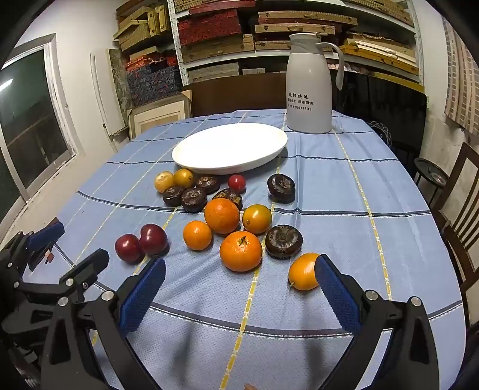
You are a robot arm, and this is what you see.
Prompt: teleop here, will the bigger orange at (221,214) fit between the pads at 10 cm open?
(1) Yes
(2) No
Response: (1) Yes

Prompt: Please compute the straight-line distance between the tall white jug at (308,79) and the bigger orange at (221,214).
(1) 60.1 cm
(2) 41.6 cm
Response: (2) 41.6 cm

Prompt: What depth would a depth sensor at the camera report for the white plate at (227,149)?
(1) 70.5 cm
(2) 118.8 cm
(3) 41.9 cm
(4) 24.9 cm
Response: (3) 41.9 cm

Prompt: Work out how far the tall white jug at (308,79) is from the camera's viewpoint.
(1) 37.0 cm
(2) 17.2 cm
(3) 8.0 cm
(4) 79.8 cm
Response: (1) 37.0 cm

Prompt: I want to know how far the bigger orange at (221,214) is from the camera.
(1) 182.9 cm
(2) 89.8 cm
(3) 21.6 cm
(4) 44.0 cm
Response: (3) 21.6 cm

